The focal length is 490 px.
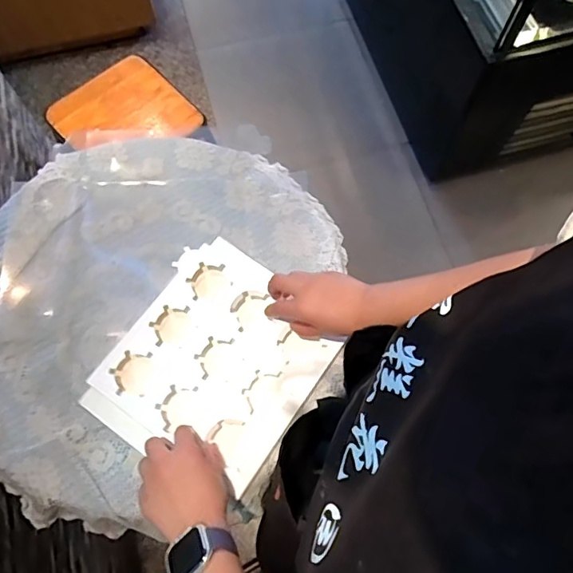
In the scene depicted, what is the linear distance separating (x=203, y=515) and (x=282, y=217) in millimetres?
431

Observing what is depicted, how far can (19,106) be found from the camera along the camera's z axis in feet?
4.103

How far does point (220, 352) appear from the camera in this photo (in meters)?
0.654

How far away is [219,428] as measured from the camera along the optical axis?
2.005 feet

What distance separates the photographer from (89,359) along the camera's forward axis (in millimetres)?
660

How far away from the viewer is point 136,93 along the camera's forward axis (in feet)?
3.989

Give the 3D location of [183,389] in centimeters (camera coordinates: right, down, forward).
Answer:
(-13.4, 13.3, 63.5)

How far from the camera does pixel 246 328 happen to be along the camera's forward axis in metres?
0.669

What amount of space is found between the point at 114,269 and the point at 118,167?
16.7 centimetres

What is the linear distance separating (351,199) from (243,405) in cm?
112.9

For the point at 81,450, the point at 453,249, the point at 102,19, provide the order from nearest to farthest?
the point at 81,450, the point at 453,249, the point at 102,19

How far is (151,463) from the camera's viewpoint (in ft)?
1.789

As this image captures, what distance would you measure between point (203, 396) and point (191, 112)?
808 mm

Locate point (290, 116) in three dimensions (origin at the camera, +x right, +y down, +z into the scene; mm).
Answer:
(12, -579, 1669)

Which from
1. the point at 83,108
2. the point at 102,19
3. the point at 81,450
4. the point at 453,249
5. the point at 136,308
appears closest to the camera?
the point at 81,450

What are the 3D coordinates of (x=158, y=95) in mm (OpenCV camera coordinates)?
(-315, -470, 1209)

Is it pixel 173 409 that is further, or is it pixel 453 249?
pixel 453 249

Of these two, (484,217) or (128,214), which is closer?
(128,214)

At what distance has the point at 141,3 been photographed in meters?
1.723

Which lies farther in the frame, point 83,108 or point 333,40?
point 333,40

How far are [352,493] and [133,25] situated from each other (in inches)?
75.40

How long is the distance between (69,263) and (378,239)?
108.5 cm

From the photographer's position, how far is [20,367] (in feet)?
2.141
